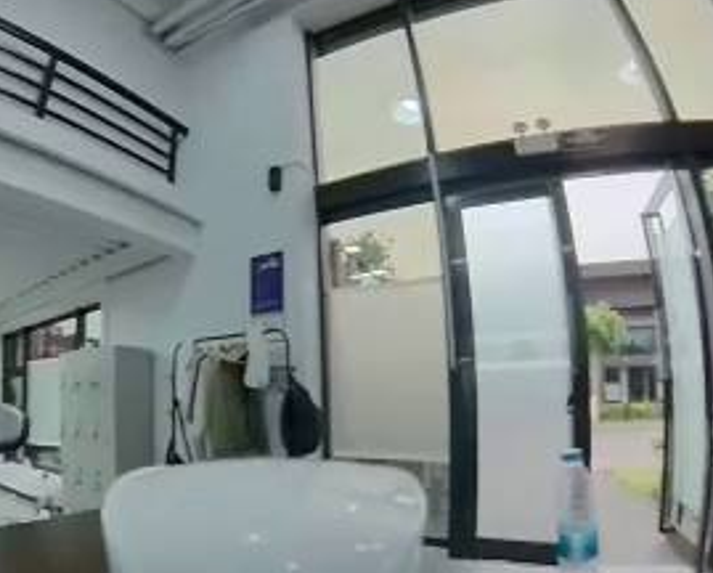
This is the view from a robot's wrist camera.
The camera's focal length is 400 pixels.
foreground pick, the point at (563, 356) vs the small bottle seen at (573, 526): the small bottle seen at (573, 526)
